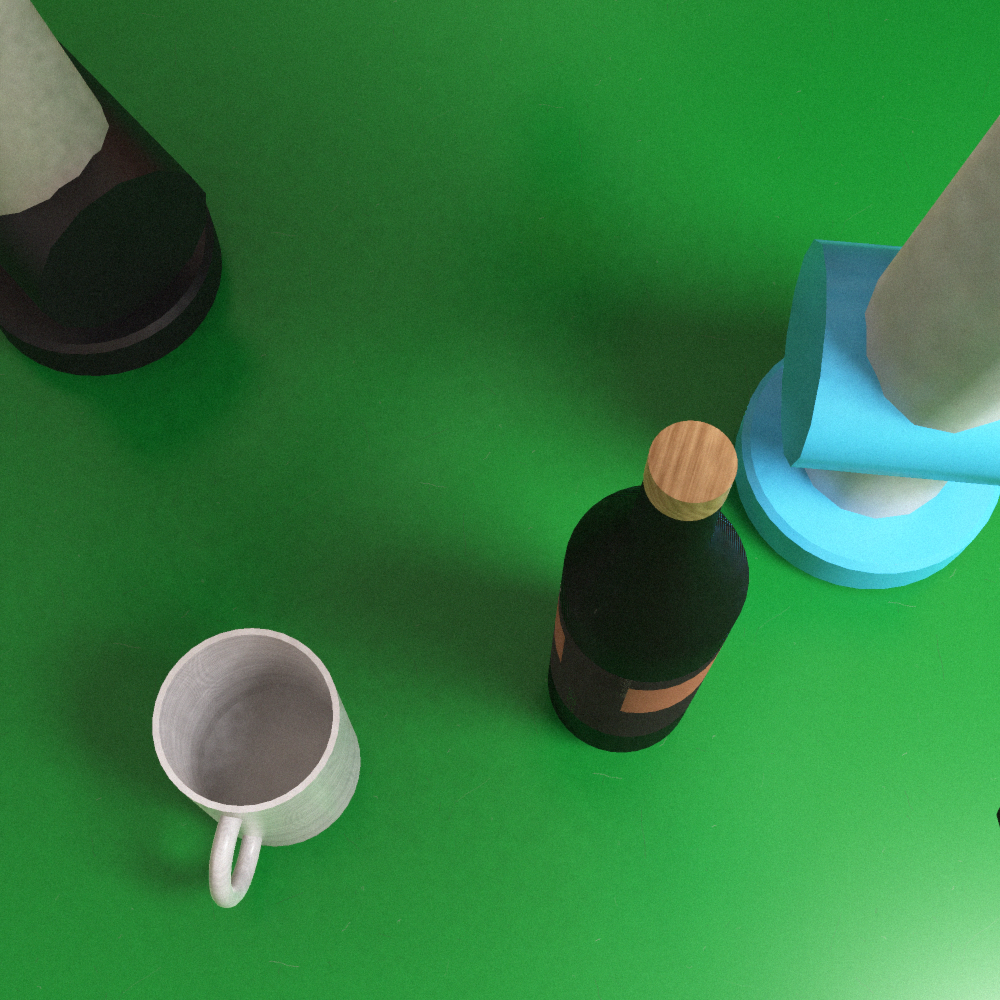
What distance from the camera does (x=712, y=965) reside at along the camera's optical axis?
706 millimetres

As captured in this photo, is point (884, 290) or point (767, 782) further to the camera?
point (767, 782)

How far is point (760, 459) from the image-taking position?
0.766 metres

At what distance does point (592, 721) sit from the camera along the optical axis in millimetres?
696

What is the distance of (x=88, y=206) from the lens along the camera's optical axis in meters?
0.694

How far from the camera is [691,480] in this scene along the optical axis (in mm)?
475

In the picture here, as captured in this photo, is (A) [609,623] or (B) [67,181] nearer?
(A) [609,623]

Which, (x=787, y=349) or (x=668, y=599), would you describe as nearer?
(x=668, y=599)

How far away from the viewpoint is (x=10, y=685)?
2.479ft

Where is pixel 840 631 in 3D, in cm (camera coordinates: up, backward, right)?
(-7.1, -76.8, 18.3)

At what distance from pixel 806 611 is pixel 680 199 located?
26.7cm

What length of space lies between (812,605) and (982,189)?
1.129ft

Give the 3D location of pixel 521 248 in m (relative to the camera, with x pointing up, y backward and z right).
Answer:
(0.151, -0.854, 0.013)

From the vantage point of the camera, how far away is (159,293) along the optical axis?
80.2 cm

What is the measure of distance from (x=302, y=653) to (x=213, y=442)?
196 mm

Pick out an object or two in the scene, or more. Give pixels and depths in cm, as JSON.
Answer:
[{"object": "bottle", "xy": [648, 594], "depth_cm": 54.4}]

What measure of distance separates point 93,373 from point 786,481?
394 millimetres

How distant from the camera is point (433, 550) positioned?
784 millimetres
